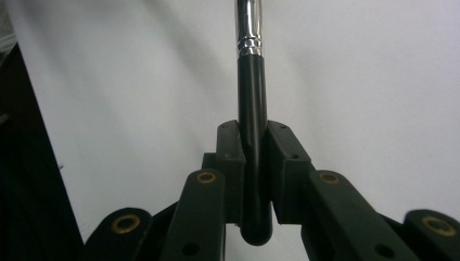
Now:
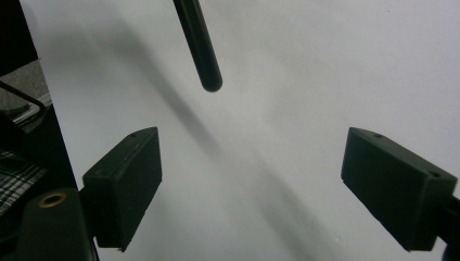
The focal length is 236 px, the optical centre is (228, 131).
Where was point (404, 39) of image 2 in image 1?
[361, 32]
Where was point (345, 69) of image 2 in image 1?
[307, 51]
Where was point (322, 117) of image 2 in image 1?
[280, 92]
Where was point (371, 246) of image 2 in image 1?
hidden
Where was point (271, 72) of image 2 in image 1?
hidden
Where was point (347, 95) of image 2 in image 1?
[305, 75]
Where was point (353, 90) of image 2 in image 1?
[310, 72]
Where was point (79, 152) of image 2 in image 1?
[48, 100]
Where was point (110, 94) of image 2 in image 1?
[82, 45]
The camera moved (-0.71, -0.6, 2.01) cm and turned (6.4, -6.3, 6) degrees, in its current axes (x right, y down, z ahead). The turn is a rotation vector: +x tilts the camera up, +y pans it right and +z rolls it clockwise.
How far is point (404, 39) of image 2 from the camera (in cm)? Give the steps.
Same point in image 1: (361, 32)
Lens distortion: small
Corrected for the turn = (361, 32) rotated by (-6.4, 6.3, -6) degrees = (380, 41)
Shift in x = 380 - 404 = -24 px
Pixels from centre = 380 - 228 = 152 px
Depth = (focal length * move right - pixels from centre * move ahead) / shift = (236 * (-0.71) - 152 * 2.01) / (-24) = (-167.56 - 305.52) / (-24) = -473.08 / (-24) = 19.7 cm
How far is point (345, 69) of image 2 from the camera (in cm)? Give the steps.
Same point in image 1: (307, 51)
Lens distortion: small
Corrected for the turn = (307, 51) rotated by (-6.4, 6.3, -6) degrees = (326, 68)
Shift in x = 326 - 345 = -19 px
Pixels from centre = 326 - 228 = 98 px
Depth = (focal length * move right - pixels from centre * move ahead) / shift = (236 * (-0.71) - 98 * 2.01) / (-19) = (-167.56 - 196.98) / (-19) = -364.54 / (-19) = 19.2 cm
